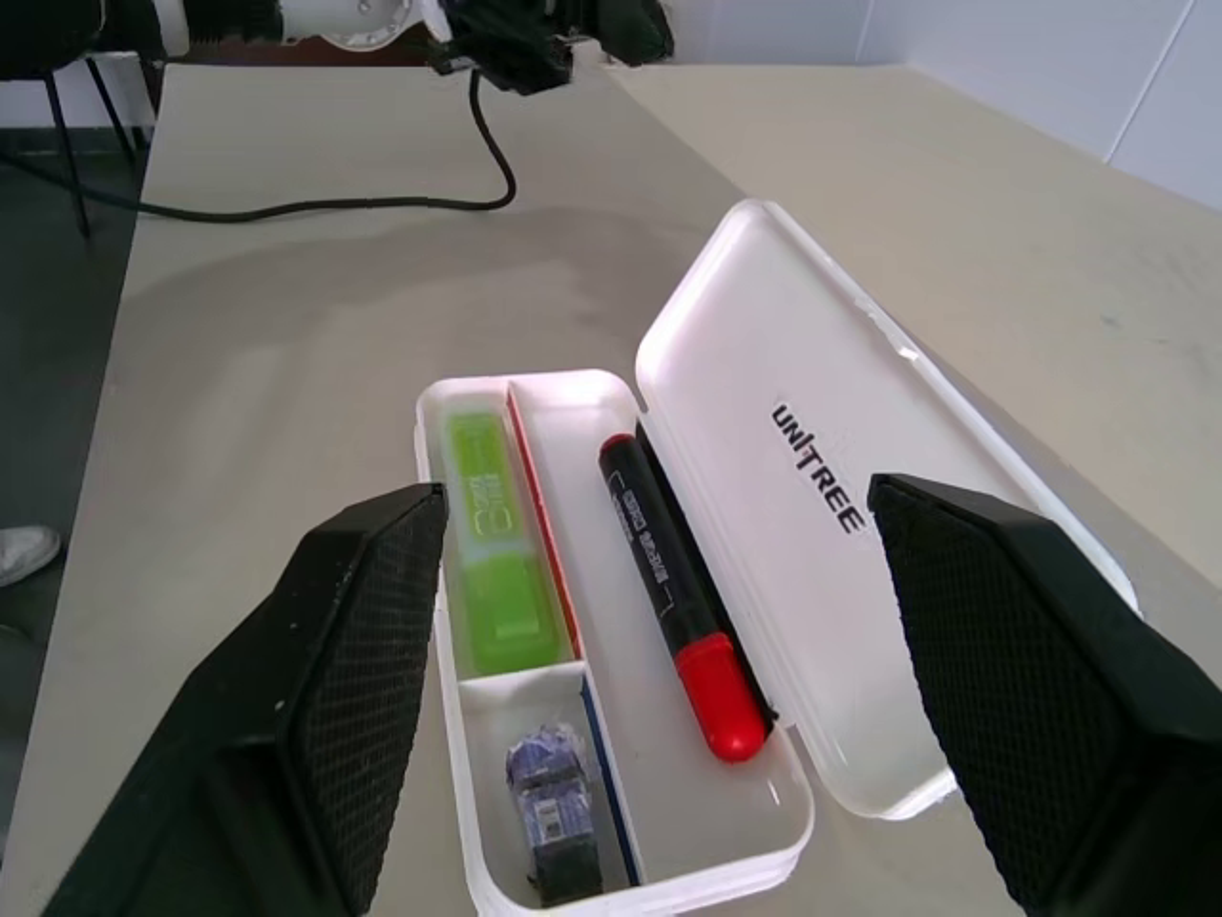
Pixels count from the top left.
Could a parallel gripper set to 4 centimeters close around the red marker at (669, 575)? Reply YES or NO.
Answer: YES.
